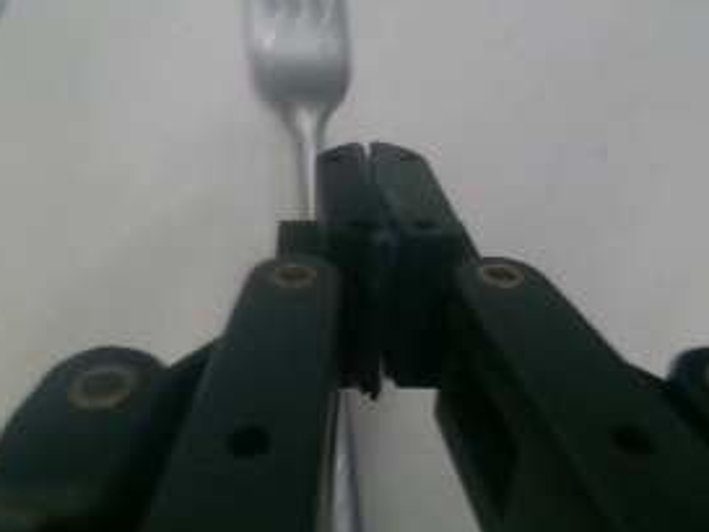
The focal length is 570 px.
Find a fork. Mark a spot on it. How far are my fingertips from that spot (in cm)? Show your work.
Where the fingertips would meet: at (352, 222), depth ≈ 10.8 cm
Fork: at (302, 53), depth ≈ 13.4 cm
Ahead = object depth − fingertip depth = 13.4 − 10.8 = 2.6 cm
Right of the fingertips ≈ -1.1 cm
Down from the fingertips ≈ -4.2 cm
Total distance = √(ahead² + right² + down²) = √(2.6² + (-1.1)² + (-4.2)²) = 5.1 cm
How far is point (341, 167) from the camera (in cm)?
10.3
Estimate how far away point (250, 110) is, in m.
0.13
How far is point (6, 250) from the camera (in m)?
0.12
